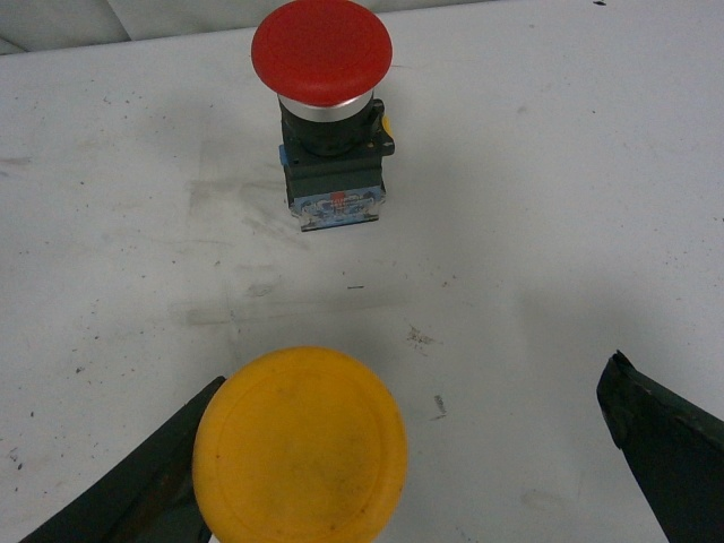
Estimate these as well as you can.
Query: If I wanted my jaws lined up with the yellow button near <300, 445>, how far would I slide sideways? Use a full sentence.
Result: The sideways correction needed to align the end effector with the yellow button near <300, 445> is 1.8 cm to the left.
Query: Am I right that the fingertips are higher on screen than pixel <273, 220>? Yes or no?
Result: No.
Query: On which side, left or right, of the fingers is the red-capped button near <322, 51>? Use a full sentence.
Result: In this image, the red-capped button near <322, 51> sits on the gripper's left.
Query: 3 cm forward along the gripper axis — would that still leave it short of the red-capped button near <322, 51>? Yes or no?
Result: Yes.
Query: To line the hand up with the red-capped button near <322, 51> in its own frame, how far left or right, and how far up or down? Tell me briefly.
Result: Shift 1.9 cm to the left and 6.2 cm up.
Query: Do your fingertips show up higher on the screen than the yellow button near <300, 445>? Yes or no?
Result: Yes.
